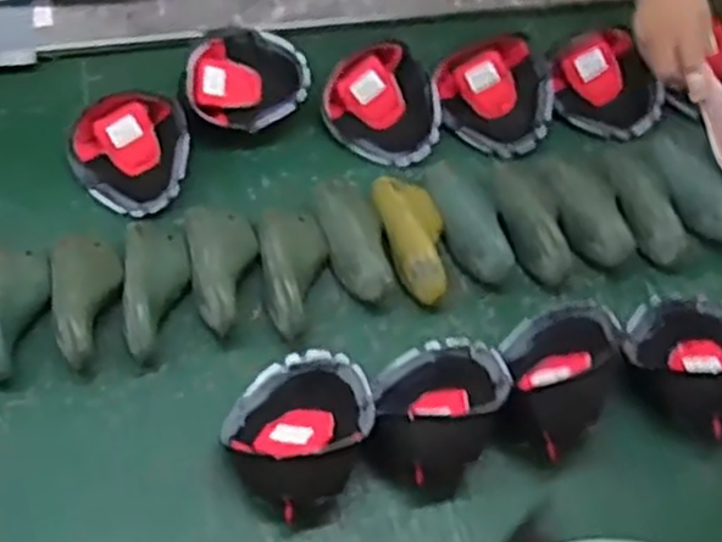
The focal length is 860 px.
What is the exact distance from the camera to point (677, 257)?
970 mm

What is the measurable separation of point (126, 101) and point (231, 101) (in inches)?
4.90

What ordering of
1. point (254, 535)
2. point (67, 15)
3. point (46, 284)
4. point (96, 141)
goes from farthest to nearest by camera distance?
1. point (67, 15)
2. point (96, 141)
3. point (46, 284)
4. point (254, 535)

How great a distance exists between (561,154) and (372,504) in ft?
1.630

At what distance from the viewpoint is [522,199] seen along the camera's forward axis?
3.158 ft

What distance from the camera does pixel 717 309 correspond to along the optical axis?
3.038 feet

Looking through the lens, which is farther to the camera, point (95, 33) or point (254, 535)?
point (95, 33)

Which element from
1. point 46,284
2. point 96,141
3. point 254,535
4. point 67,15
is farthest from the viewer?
point 67,15

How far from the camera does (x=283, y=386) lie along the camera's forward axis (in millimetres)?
831

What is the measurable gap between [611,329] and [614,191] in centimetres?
22.6

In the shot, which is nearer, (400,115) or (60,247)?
(60,247)

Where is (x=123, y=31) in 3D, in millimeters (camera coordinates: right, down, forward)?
(-305, -309, 1090)

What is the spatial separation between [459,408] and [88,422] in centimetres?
35.1

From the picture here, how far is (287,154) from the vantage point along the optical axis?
1015mm

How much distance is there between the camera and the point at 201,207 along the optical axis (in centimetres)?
93.7

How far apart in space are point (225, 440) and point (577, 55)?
667 millimetres

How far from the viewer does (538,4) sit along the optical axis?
1200mm

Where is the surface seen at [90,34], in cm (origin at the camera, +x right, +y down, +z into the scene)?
(-34.4, -30.1, 107.6)

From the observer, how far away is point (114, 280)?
0.871m

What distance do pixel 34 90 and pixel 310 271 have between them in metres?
0.446

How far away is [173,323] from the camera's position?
0.894 m

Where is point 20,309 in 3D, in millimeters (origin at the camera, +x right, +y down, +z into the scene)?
(-332, 38, 819)

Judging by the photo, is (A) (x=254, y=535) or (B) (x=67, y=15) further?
(B) (x=67, y=15)
